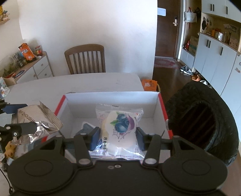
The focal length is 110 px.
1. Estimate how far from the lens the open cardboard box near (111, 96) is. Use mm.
309mm
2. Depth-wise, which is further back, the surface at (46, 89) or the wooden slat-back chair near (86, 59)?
The wooden slat-back chair near (86, 59)
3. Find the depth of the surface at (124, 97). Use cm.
30.8cm
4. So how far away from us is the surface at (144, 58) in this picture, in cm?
118.9cm
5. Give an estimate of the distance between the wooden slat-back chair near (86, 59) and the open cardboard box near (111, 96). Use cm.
104.7cm
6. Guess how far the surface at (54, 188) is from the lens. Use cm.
3.1cm
